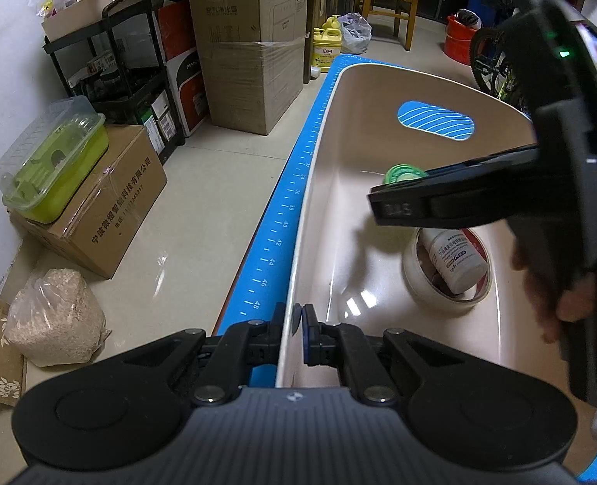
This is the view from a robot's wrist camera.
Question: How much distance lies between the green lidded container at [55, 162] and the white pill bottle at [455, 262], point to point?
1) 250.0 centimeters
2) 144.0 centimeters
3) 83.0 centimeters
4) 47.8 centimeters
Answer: 3

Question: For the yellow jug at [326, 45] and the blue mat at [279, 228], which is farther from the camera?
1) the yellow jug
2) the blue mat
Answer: 1

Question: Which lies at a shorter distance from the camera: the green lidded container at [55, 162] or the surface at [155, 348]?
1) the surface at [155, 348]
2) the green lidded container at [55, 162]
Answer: 1

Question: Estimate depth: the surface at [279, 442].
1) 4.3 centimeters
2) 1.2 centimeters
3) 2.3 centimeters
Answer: 1

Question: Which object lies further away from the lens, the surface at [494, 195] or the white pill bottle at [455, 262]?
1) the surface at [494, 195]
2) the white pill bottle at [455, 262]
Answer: 2

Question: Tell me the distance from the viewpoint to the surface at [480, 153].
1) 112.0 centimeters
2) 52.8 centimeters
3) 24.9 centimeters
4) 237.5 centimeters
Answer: 3

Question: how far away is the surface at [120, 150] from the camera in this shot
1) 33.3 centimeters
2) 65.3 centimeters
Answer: 2

